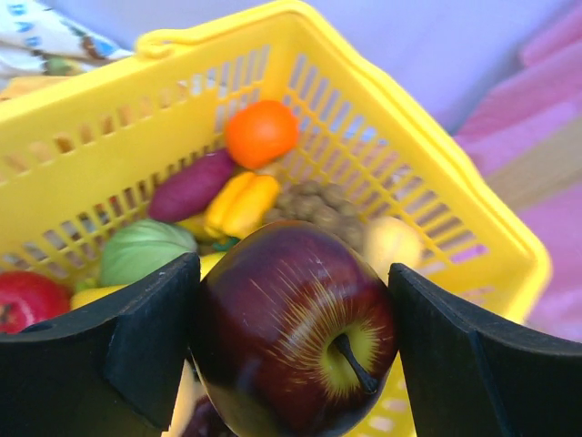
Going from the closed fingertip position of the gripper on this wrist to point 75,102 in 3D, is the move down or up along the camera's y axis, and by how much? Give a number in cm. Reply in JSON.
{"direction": "up", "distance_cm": 9.6}

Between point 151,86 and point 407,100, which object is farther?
point 407,100

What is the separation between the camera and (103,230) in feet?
1.176

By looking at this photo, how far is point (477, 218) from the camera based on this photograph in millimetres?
294

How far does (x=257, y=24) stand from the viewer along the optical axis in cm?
29.5

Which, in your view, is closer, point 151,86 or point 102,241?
point 151,86

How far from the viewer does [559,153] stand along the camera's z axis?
0.290 meters

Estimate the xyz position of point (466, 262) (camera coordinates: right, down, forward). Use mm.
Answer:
(156, 37, 324)

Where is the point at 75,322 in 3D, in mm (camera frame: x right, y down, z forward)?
(-47, 22, 75)

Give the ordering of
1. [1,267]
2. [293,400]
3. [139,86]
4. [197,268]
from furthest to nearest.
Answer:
[1,267] → [139,86] → [197,268] → [293,400]

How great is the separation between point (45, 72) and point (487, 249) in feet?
1.676

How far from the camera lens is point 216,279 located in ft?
0.387

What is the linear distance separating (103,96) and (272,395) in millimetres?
231

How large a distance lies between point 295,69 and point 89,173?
8.24 inches

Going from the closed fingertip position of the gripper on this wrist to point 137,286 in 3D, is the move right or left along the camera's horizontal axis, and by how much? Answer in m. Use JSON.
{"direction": "left", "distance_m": 0.046}

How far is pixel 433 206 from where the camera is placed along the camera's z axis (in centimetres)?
32.0

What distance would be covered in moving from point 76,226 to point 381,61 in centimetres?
41.4

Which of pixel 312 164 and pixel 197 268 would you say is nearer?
pixel 197 268

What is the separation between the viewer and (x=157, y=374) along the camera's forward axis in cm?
9.7

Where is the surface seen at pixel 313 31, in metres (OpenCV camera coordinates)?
(0.015, -0.169, 0.313)

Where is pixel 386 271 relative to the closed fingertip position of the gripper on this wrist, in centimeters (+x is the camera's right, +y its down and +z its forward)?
(8.2, 2.7, 17.2)

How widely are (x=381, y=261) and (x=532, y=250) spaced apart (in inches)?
4.64

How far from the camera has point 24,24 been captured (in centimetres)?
36.7

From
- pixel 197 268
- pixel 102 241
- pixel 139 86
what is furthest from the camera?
pixel 102 241

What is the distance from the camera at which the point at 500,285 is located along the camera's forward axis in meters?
0.288

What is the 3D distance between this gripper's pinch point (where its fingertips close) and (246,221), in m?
0.191

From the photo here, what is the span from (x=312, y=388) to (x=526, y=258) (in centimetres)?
25.3
